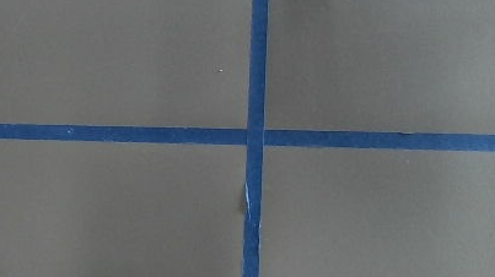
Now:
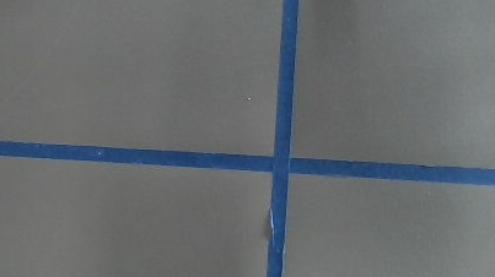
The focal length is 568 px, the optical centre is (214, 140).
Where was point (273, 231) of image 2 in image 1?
[248, 205]
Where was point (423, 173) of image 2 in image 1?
[401, 141]
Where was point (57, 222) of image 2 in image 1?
[28, 204]
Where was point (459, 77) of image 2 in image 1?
[436, 41]
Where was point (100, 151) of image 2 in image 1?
[69, 129]
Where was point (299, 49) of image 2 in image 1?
[270, 18]
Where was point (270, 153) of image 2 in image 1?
[244, 126]
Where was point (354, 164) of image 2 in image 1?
[330, 134]
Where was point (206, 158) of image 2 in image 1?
[179, 133]
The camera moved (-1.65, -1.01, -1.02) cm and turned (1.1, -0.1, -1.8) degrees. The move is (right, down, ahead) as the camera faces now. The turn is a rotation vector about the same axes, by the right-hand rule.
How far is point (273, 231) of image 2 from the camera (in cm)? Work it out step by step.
In image 1: (248, 205)
Lens distortion: small
Without the rotation = (248, 205) rotated by (-1.1, 0.1, 1.8) degrees = (247, 217)
Disparity in x = 247 - 273 = -26 px
Pixels from centre = 247 - 214 = 33 px
Depth = (focal length · move right - pixels from centre · move ahead) / disparity = (568 · (-1.65) - 33 · (-1.02)) / (-26) = (-937.2 - (-33.66)) / (-26) = -903.54 / (-26) = 34.8 cm
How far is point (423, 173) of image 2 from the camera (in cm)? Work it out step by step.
In image 1: (401, 141)
Lens distortion: small
Without the rotation = (401, 141) rotated by (-1.1, 0.1, 1.8) degrees = (402, 158)
Disparity in x = 402 - 423 = -21 px
Pixels from centre = 402 - 214 = 188 px
Depth = (focal length · move right - pixels from centre · move ahead) / disparity = (568 · (-1.65) - 188 · (-1.02)) / (-21) = (-937.2 - (-191.76)) / (-21) = -745.44 / (-21) = 35.5 cm
